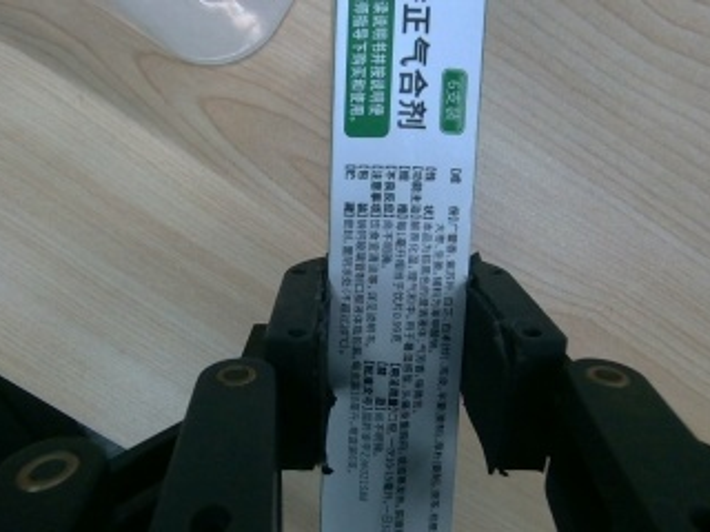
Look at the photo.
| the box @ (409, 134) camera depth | 0.088 metres |
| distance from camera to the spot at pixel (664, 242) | 0.188 metres |
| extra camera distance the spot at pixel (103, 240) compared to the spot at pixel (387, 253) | 0.091 metres |
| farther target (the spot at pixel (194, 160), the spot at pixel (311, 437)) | the spot at pixel (194, 160) |
